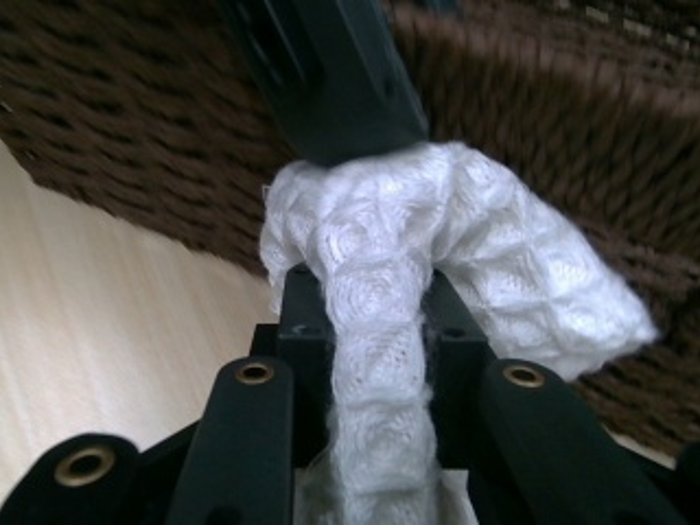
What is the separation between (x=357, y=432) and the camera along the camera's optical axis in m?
0.072

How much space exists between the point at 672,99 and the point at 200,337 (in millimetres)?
149

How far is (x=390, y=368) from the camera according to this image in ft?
0.242

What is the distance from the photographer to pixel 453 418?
0.078 meters

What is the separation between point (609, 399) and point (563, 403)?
10.4cm

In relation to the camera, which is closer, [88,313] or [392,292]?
[392,292]

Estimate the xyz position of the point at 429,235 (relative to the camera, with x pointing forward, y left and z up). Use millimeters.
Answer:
(83, -13, 5)

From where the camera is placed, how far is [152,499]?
0.060 metres

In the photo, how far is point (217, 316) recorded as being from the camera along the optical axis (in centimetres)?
17.5

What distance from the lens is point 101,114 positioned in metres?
0.137

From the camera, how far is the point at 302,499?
0.078 metres

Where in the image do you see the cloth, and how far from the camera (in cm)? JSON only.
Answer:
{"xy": [388, 362], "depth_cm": 7.4}

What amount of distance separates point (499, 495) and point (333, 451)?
0.082 feet

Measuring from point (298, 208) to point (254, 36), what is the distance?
0.031 m

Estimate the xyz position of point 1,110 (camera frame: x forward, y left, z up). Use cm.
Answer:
(15.4, 12.1, 5.3)

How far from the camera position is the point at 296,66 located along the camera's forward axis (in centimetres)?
8.4

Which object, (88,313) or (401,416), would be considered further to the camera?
(88,313)

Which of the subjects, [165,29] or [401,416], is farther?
[165,29]
